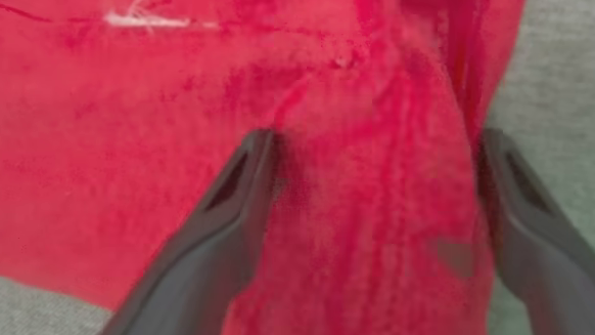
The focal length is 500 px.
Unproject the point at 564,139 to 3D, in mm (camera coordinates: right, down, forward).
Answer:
(51, -5, 89)

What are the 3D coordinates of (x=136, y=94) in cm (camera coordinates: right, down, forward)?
(-3.7, -1.7, 12.2)

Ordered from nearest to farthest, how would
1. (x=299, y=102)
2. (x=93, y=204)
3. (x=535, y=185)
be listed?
(x=535, y=185) < (x=299, y=102) < (x=93, y=204)

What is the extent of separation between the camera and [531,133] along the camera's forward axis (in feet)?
0.30

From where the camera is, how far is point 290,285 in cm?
11.4

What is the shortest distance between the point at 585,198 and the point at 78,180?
0.12 metres

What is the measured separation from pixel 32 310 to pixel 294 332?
2.81 inches

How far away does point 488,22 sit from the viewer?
0.305ft

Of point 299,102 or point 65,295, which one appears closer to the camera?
point 299,102

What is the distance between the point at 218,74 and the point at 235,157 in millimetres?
24

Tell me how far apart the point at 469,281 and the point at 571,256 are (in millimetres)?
32

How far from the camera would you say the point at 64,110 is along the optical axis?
0.429 feet

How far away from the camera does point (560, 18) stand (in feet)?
0.29

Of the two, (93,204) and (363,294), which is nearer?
(363,294)

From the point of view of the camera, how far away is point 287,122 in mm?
109

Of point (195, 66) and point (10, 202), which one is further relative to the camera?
point (10, 202)

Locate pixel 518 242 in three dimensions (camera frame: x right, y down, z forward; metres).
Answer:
(0.035, 0.012, 0.077)

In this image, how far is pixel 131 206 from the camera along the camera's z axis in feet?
0.41

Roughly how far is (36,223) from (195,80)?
5.9cm

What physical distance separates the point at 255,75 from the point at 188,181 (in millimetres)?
30

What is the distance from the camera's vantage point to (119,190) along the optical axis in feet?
0.42

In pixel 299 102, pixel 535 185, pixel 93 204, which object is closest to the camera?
pixel 535 185

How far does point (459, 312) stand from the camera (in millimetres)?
102
